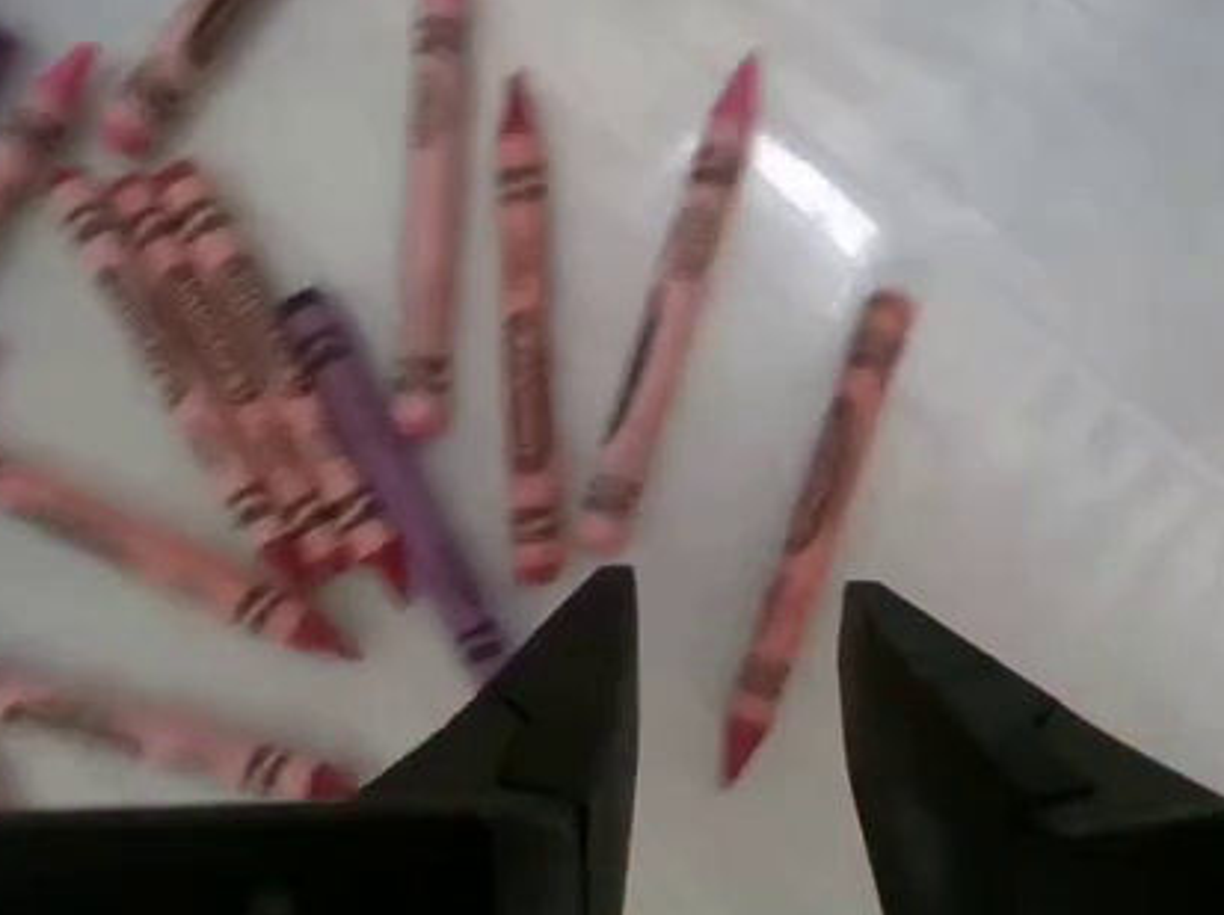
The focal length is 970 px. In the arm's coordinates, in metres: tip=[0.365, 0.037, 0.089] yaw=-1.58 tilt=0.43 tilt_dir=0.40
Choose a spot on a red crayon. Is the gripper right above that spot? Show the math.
Red crayon: at (801, 528)
Going straight down, the gripper lands at: (777, 575)
Gap right in the image ≈ 0.005 m
Gap up in the image ≈ 0.008 m
Image right, in the arm's axes = (cos(yaw), sin(yaw)) = (cos(-1.58), sin(-1.58)) = (-0.009, -1.000)
Image up, in the arm's axes = (-sin(yaw), cos(yaw)) = (1.000, -0.009)
Move = gap right × image right + gap up × image up = 0.005 × (-0.009, -1.000) + 0.008 × (1.000, -0.009) = (0.008, -0.005) m
Target = tip + move = (0.365, 0.037) + (0.008, -0.005) = (0.373, 0.032) m
Length of the move = √(0.008² + (-0.005)²) = 0.009 m
Lined up (within 0.02 m)? 0.009 < 0.02, so yes
